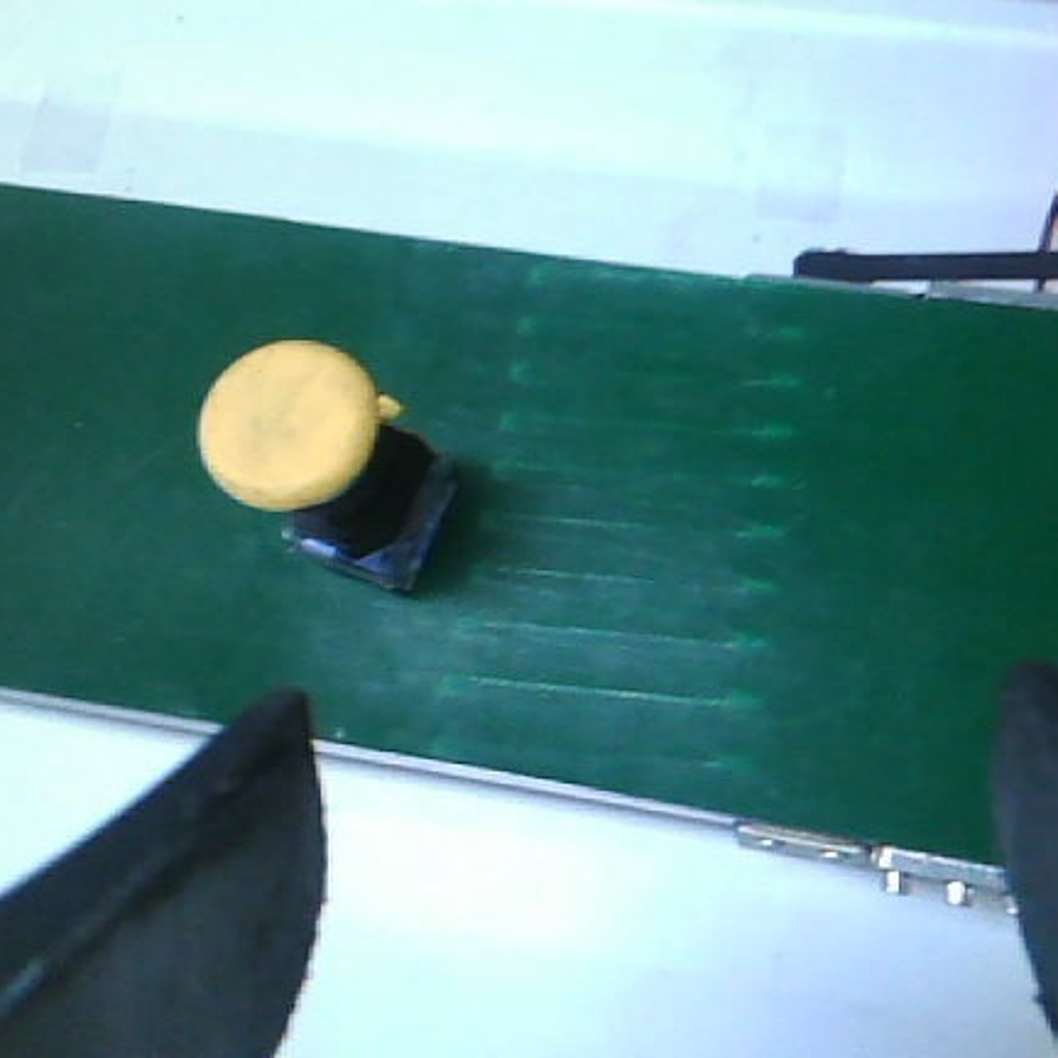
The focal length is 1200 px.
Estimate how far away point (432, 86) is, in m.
0.46
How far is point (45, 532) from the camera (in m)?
0.33
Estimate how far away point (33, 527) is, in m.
0.33
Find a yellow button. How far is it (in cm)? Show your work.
Location: (292, 415)
Opposite edges: (225, 489), (353, 361)
Span in pixels = √((353 − 225)² + (489 − 361)²) = 181 px
Physical span ≈ 3.6 cm
Depth = focal length × physical span / span in pixels = 1200 × 3.6 / 181 = 23.9 cm
